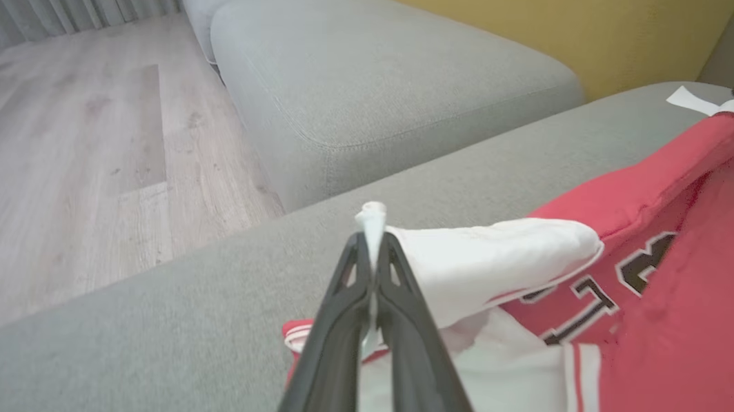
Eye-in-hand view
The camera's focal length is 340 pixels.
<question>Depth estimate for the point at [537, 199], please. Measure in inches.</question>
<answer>11.2</answer>
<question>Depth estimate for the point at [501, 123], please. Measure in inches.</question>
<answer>21.3</answer>
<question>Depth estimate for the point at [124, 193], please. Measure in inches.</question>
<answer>37.6</answer>
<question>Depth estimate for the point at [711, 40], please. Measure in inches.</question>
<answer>24.8</answer>
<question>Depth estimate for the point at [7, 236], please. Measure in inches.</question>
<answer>33.2</answer>
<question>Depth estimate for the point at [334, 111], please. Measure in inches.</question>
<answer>19.8</answer>
